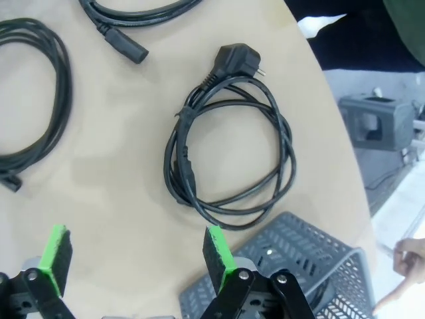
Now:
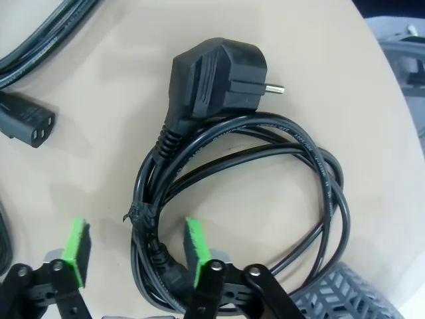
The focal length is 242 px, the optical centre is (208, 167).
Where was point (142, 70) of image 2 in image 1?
[234, 32]
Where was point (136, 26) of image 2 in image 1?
[237, 8]
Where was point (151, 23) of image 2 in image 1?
[247, 11]
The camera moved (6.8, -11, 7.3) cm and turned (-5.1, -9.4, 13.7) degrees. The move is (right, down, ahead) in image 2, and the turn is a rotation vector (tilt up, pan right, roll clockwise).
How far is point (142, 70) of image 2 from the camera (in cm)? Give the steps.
Match in image 1: (234, 32)
Lens distortion: too large to triangulate
Depth ~ 14.0 cm
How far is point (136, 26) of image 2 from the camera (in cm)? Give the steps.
Match in image 1: (237, 8)
Lens distortion: too large to triangulate
Depth ~ 13.1 cm
